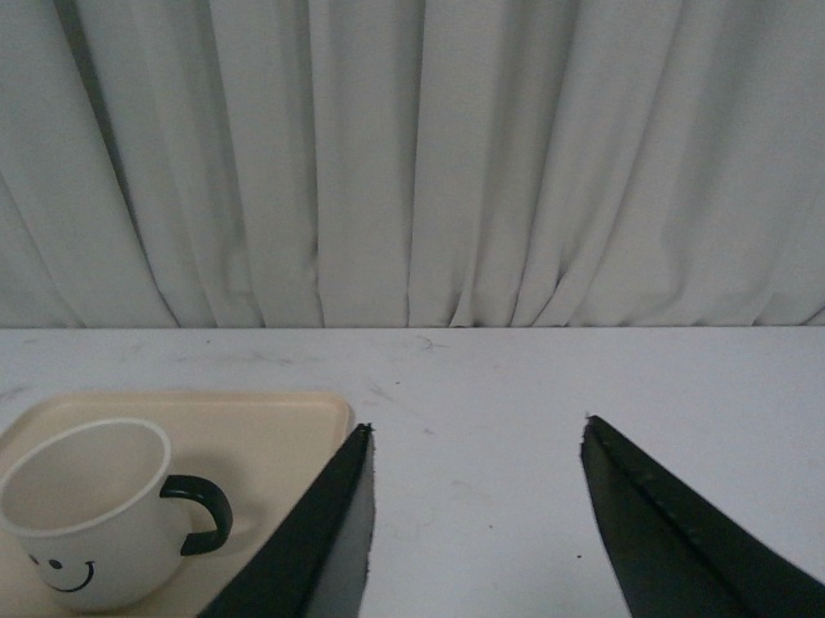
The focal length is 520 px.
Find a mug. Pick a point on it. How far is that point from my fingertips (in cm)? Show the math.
Where the fingertips would meet: pixel (453, 430), depth ≈ 10.0 cm
Mug: pixel (93, 552), depth ≈ 28.3 cm
Forward = object depth − fingertip depth = 28.3 − 10.0 = 18.3 cm
Right of the fingertips ≈ -18.6 cm
Down from the fingertips ≈ 11.0 cm
Straight-line distance = √(forward² + right² + down²) = √(18.3² + (-18.6)² + 11.0²) = 28.3 cm
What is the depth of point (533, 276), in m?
0.563
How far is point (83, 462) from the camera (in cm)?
34.6
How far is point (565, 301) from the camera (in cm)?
59.0
